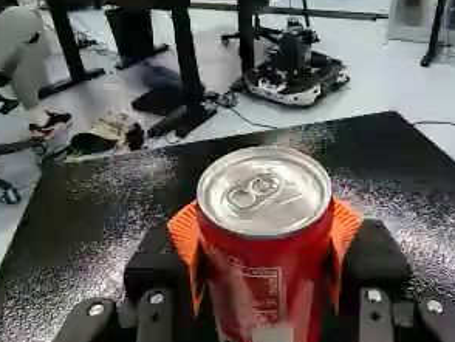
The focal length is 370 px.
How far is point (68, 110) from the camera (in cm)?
246.2
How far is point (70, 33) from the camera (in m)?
2.638
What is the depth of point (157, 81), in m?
2.841
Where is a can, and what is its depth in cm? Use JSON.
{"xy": [263, 198], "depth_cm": 14.5}
